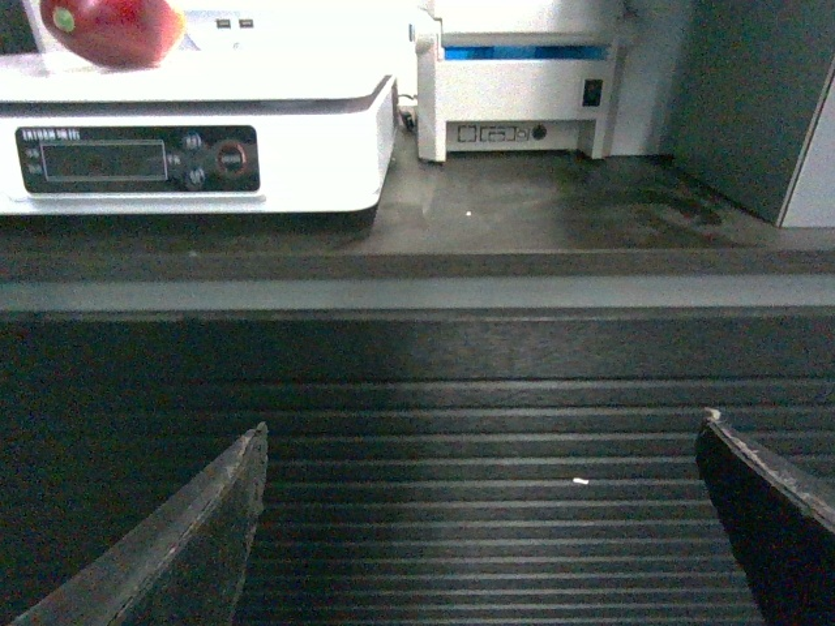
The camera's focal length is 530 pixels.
### please estimate depth for the scale at (x=197, y=118)
In centimetres, please. Answer in a sentence.
The camera sees the scale at (x=197, y=118) at a depth of 27.9 cm.

### How far must the end effector move forward until its tips are level with the mango at (x=111, y=29) in centimetres? Answer in a sentence.
Depth-wise, along the approach, the mango at (x=111, y=29) lies in front of the fingers by 27.1 cm.

### How far must the arm move sideways so the gripper is aligned with the scale at (x=197, y=118) in centimetres? Answer in a sentence.
The lateral offset of the scale at (x=197, y=118) from the gripper fingertips is 13.3 cm to the left.

### If I want the fingers aimed exactly at the mango at (x=111, y=29), how do I shift them without going forward in centimetres? Answer in a sentence.
Pointing the fingers straight at the mango at (x=111, y=29) calls for a shift of 19.5 cm to the left and 6.6 cm up.

### Looking through the wrist camera, do I go up or down to face the scale at (x=197, y=118) head-on? Answer in a sentence.
Going by the hand-eye camera, the hand must shift toward the scale at (x=197, y=118) up.

